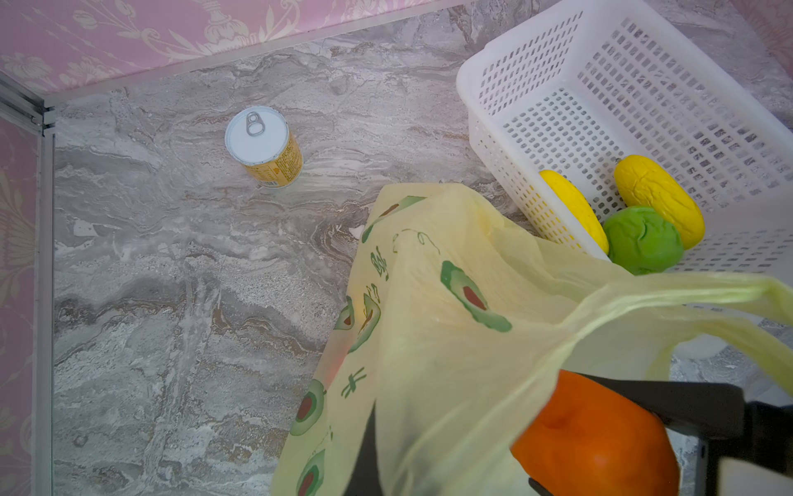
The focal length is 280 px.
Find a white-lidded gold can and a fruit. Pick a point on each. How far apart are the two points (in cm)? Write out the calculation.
White-lidded gold can: at (260, 140), depth ≈ 33.2 cm
Fruit: at (648, 187), depth ≈ 33.9 cm
Difference in the image plane ≈ 47.3 cm
Depth difference = 33.9 - 33.2 = 0.7 cm
Distance = sqrt(difference in the image plane^2 + depth difference^2) = sqrt(47.3^2 + 0.7^2) = 47.3 cm
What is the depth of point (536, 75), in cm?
39.5
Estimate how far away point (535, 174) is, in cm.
27.7
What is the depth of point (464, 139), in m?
0.408
